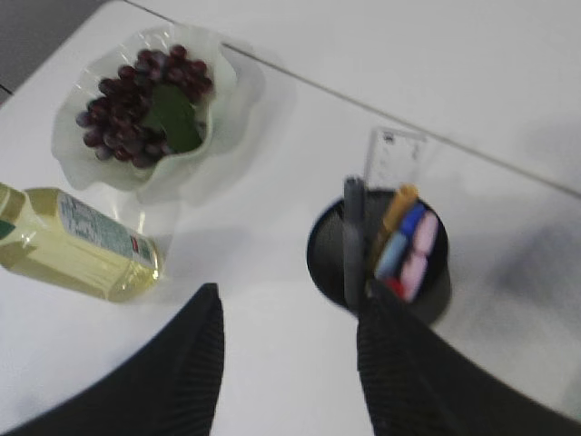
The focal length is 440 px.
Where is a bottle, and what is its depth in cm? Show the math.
Pixel: (57, 241)
Edges: (62, 286), (86, 205)
Span in the image = √((86 - 62)² + (286 - 205)²) = 84 px
True span ≈ 6.8 cm
Distance from the camera = focal length · true span / span in the image = 440 · 6.8 / 84 = 35.6 cm
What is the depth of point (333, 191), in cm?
40.6
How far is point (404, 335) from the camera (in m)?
0.089
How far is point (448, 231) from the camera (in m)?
0.355
